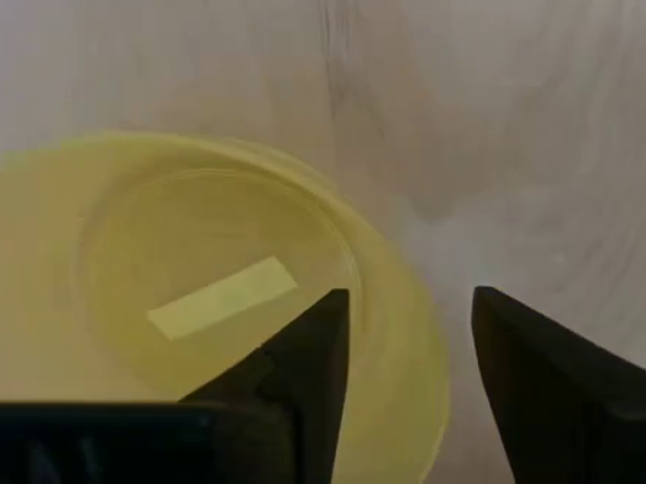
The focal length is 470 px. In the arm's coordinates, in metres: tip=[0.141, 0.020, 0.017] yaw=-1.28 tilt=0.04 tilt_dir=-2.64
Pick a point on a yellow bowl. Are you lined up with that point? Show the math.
Yellow bowl: pixel (122, 257)
Where the gripper would land: (401, 258)
Offset right in the image ≈ -0.077 m
Offset up in the image ≈ 0.002 m
Image right, in the arm's axes = (cos(yaw), sin(yaw)) = (cos(-1.28), sin(-1.28)) = (0.287, -0.958)
Image up, in the arm's axes = (-sin(yaw), cos(yaw)) = (0.958, 0.287)
Move = offset right × image right + offset up × image up = -0.077 × (0.287, -0.958) + 0.002 × (0.958, 0.287) = (-0.020, 0.074) m
New position = tip + move = (0.141, 0.020) + (-0.020, 0.074) = (0.121, 0.094) m
Distance to move = √((-0.020)² + 0.074²) = 0.077 m
Lined up (within 0.02 m)? 0.077 ≥ 0.02, so no
